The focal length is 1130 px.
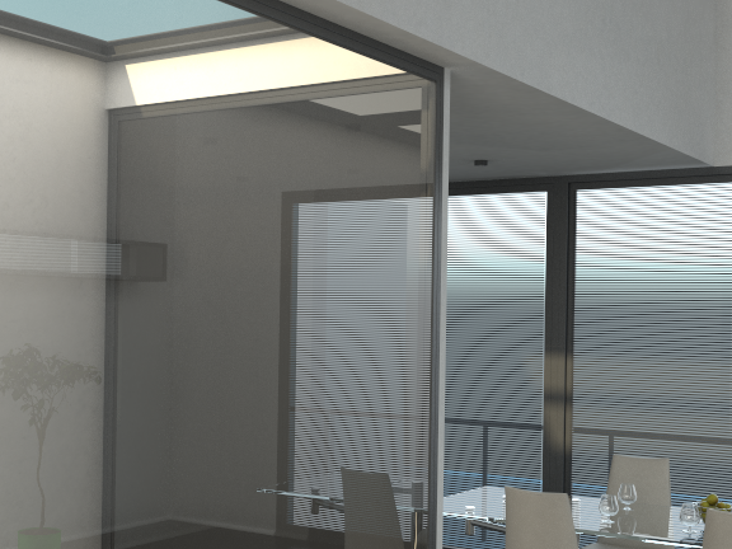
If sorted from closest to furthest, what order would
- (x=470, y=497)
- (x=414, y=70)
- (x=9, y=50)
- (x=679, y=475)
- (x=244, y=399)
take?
1. (x=9, y=50)
2. (x=244, y=399)
3. (x=414, y=70)
4. (x=470, y=497)
5. (x=679, y=475)

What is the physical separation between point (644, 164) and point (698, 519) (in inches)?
98.7

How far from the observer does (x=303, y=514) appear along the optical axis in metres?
3.56

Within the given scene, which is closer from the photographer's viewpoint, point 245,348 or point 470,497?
point 245,348

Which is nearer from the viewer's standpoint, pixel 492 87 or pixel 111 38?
pixel 111 38

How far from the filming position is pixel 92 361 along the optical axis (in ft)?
9.10

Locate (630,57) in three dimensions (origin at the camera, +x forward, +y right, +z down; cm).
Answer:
(579, 133, -109)

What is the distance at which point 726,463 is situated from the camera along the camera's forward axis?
702cm

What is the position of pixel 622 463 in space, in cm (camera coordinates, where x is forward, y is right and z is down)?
(651, 147, 108)

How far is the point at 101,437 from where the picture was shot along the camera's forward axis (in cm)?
280

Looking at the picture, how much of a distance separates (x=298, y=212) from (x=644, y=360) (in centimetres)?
434

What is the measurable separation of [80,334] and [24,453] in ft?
1.07

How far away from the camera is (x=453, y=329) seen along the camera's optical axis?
8.04 m

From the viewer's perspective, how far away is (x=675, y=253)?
7248 mm

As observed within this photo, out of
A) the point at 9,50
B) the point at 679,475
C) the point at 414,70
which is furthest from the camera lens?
the point at 679,475

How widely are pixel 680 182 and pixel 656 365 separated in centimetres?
117

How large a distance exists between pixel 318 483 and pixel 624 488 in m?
2.83

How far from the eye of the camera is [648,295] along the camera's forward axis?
7.35 metres

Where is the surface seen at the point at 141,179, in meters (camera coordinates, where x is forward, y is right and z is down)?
(2.94, -0.59, -0.25)

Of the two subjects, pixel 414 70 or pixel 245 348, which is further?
pixel 414 70

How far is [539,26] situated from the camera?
15.7 ft

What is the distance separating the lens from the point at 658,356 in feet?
24.0

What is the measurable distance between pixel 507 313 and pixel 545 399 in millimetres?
650
